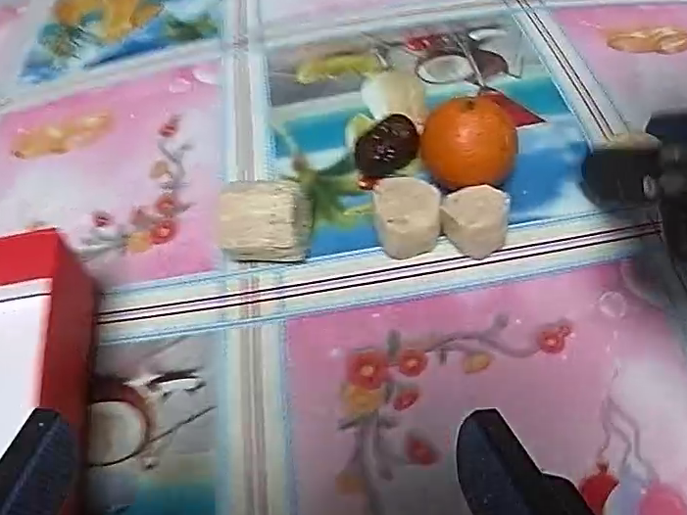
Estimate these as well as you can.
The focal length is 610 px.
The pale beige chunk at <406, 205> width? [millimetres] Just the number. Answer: 21
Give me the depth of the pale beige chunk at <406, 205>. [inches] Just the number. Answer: 7.5
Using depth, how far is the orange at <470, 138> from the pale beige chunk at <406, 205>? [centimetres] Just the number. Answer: 3.1
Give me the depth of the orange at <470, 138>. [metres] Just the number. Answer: 0.185
